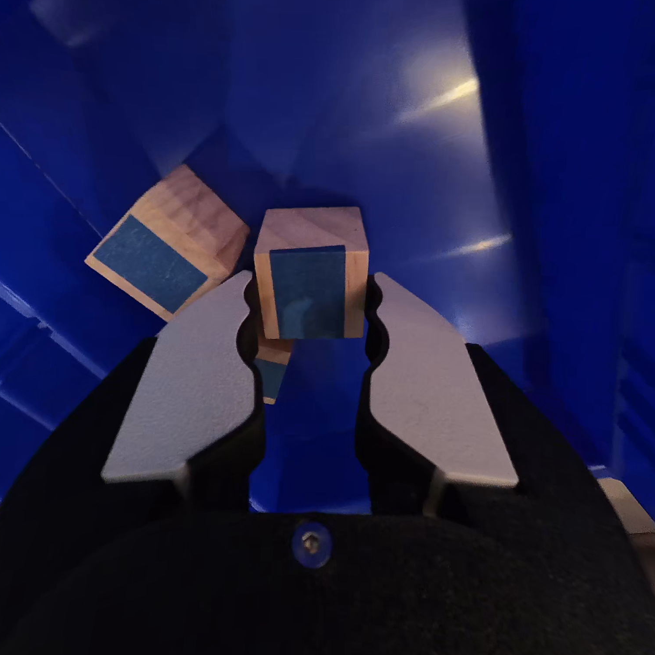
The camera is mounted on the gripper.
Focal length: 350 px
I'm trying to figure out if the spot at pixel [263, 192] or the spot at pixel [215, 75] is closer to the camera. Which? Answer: spot at pixel [215, 75]
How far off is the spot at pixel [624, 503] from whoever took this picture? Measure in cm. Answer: 32.1
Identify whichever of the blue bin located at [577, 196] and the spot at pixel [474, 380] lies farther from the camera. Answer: blue bin located at [577, 196]
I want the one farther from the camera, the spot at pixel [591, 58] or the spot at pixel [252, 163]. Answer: spot at pixel [252, 163]
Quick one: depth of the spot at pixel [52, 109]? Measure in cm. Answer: 12.3
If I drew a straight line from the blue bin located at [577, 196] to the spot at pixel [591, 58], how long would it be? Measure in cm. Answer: 4.3
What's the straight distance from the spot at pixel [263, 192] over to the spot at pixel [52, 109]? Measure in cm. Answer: 8.4
